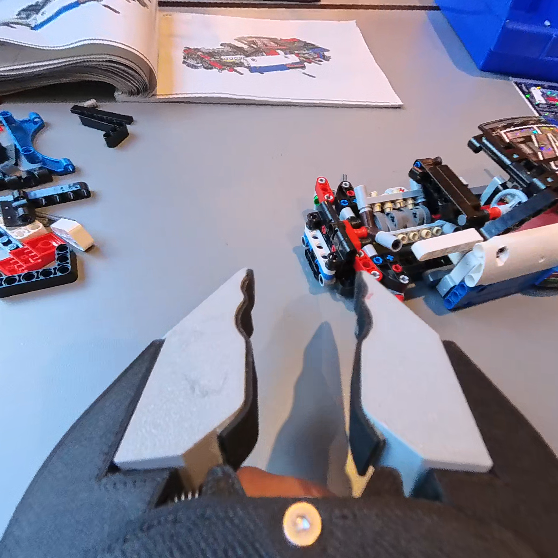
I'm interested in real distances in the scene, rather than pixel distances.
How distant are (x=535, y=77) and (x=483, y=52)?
7.9cm

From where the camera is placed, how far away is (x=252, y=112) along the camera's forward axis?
0.308 meters

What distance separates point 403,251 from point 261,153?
0.154 m

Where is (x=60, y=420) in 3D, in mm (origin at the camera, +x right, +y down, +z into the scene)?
(-96, 64, 146)

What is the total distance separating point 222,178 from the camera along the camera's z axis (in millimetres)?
251

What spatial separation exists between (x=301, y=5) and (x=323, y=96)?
0.836 feet

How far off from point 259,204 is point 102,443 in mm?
193

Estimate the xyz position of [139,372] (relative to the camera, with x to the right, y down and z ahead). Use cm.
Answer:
(-3.5, 2.4, 8.3)

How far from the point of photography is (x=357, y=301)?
0.393 ft

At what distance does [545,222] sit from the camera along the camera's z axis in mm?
172

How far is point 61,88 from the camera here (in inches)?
12.07

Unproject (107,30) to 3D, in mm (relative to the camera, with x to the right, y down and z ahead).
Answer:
(-132, -194, 279)

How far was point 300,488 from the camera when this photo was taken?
130 mm

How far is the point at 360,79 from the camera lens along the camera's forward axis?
1.173 ft

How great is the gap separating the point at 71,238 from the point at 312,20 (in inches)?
16.68

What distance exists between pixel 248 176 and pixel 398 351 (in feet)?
0.668

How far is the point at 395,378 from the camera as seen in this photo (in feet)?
0.249

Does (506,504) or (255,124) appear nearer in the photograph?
(506,504)

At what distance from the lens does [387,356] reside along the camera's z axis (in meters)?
0.083
